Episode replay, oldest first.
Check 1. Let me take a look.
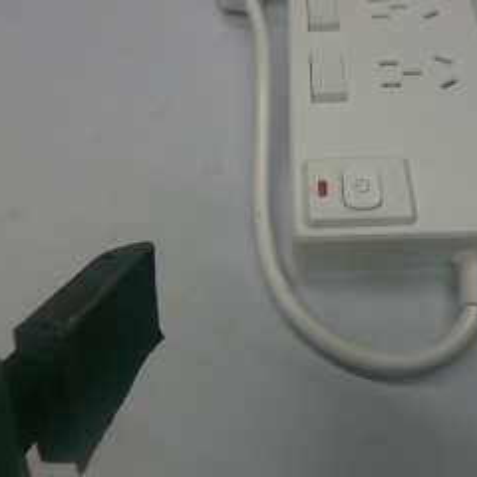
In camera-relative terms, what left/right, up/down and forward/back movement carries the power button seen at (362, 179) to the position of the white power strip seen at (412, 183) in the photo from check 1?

18 mm right; 1 mm down; 0 mm forward

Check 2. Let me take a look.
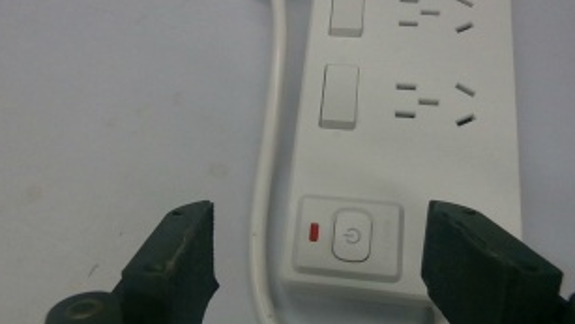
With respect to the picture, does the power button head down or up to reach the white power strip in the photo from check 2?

up

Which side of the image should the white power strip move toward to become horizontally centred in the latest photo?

left

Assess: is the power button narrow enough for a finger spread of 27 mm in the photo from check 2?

yes

